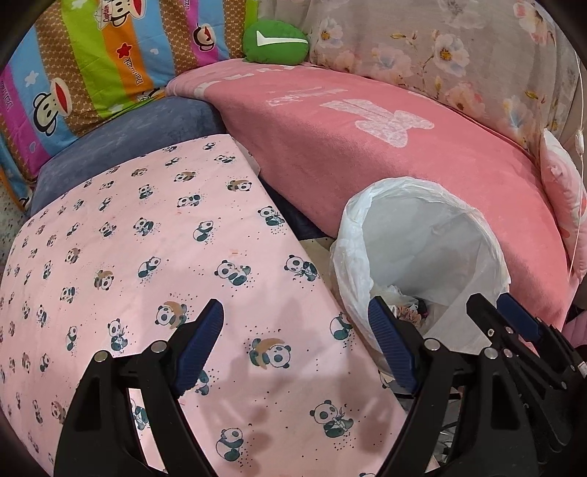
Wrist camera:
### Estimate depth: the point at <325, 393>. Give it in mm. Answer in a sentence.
Relative to the camera, the point at <325, 393> sits at a depth of 152 millimeters.

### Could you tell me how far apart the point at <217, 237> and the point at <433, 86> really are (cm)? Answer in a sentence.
The point at <433, 86> lies at a distance from the point at <217, 237> of about 98.2 centimeters.

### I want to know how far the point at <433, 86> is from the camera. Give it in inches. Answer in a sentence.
Seen from the camera, the point at <433, 86> lies at a depth of 25.1 inches.

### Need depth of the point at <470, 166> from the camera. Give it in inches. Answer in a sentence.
In camera coordinates, the point at <470, 166> has a depth of 13.5 inches.

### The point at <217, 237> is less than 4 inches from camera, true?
No.

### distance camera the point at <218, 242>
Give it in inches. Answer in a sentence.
The point at <218, 242> lies at roughly 9.7 inches from the camera.

